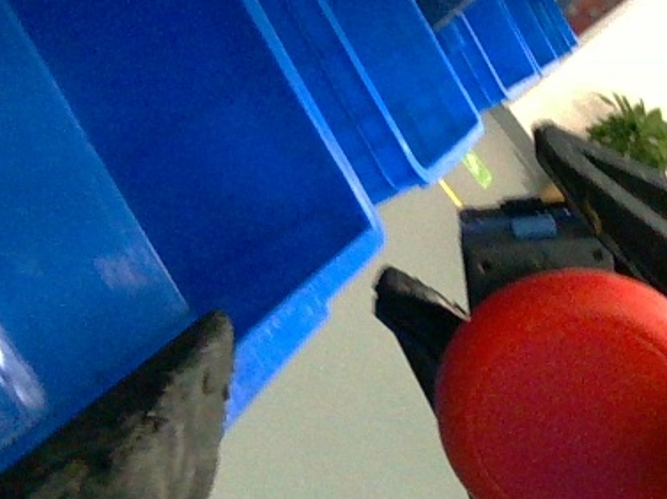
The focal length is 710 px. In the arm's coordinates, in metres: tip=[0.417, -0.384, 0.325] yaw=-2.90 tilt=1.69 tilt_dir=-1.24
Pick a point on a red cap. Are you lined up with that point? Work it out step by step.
Red cap: at (579, 406)
Going straight down, the gripper lands at: (463, 334)
Error right in the picture ≈ 0.013 m
Error up in the picture ≈ -0.011 m
Picture right, in the arm's axes = (cos(yaw), sin(yaw)) = (cos(-2.90), sin(-2.90)) = (-0.971, -0.239)
Picture up, in the arm's axes = (-sin(yaw), cos(yaw)) = (0.239, -0.971)
Move = error right × picture right + error up × picture up = 0.013 × (-0.971, -0.239) + (-0.011) × (0.239, -0.971) = (-0.015, 0.008) m
New position = tip + move = (0.417, -0.384) + (-0.015, 0.008) = (0.402, -0.376) m
Length of the move = √((-0.015)² + 0.008²) = 0.017 m
Lined up (within 0.02 m)? 0.017 < 0.02, so yes
